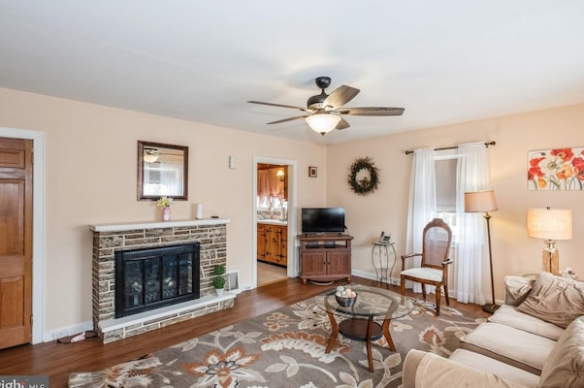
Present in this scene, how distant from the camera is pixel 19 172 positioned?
3114 millimetres

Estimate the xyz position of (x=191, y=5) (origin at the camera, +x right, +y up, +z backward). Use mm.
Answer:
(-566, 1067, -1735)

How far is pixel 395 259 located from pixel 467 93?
3.00 meters

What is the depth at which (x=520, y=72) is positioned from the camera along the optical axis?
267 centimetres

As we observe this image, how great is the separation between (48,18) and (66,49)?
1.40ft

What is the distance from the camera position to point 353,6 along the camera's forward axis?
174 cm

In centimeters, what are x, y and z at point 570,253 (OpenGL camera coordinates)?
(328, -70, -364)

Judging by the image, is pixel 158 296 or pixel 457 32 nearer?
pixel 457 32

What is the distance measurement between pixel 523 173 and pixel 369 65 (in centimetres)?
285

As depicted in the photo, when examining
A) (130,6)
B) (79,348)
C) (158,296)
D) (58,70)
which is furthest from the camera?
(158,296)

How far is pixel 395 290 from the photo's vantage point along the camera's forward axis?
4940 mm

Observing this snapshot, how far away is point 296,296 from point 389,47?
364 cm

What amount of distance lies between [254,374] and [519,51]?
3.29 metres

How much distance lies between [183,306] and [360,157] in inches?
151

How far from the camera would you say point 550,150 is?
3744 millimetres

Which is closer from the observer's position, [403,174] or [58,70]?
[58,70]

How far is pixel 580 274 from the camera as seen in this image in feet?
11.8

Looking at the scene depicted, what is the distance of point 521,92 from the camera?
3198 mm

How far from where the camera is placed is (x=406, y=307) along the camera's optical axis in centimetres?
295

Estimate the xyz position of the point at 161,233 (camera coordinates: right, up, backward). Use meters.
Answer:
(-1.60, -0.48, -3.79)

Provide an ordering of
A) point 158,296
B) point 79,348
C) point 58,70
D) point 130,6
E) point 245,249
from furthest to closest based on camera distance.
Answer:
point 245,249, point 158,296, point 79,348, point 58,70, point 130,6

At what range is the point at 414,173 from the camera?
16.1 ft

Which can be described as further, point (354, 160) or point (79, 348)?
point (354, 160)
